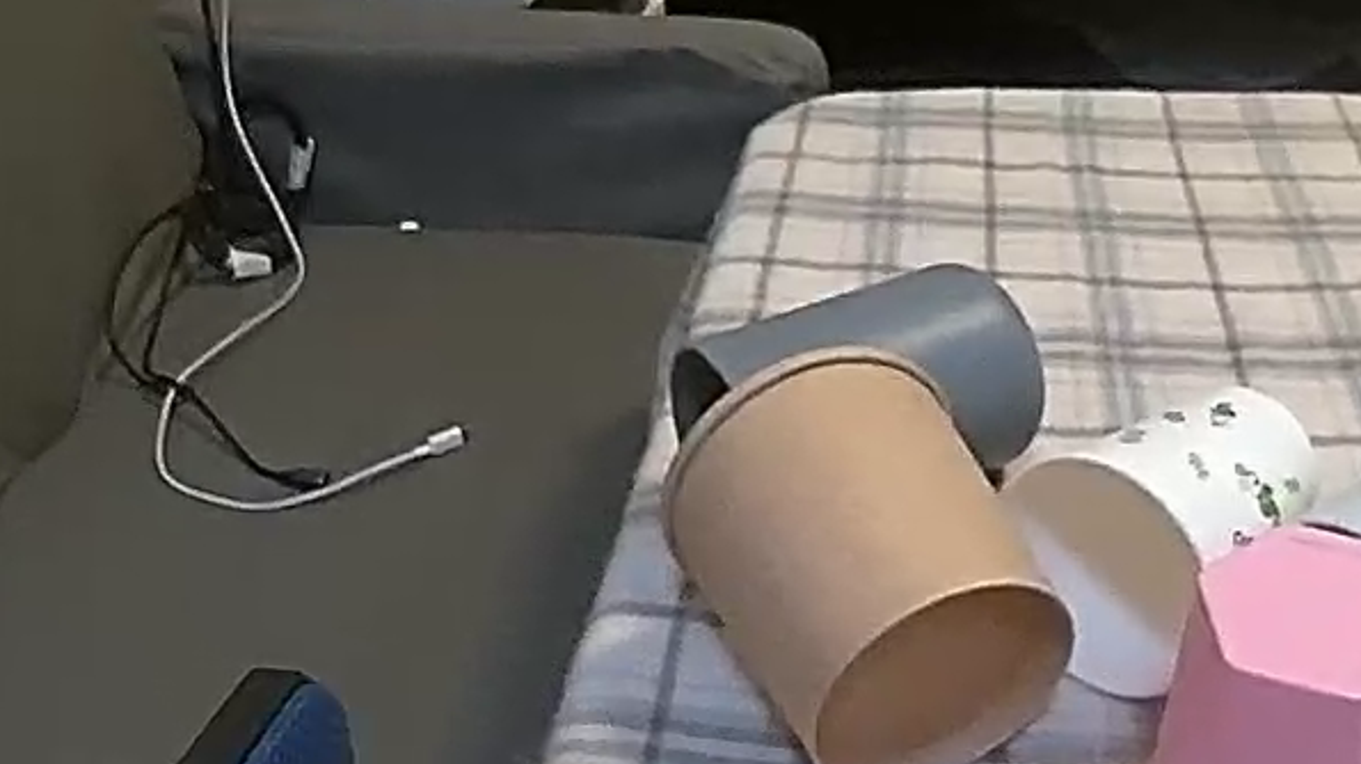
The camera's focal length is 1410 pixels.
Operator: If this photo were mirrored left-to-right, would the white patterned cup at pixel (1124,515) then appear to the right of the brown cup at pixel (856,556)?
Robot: no
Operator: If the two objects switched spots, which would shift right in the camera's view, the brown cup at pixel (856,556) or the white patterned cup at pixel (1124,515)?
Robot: the brown cup
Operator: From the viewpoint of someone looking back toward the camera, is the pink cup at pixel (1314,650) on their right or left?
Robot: left
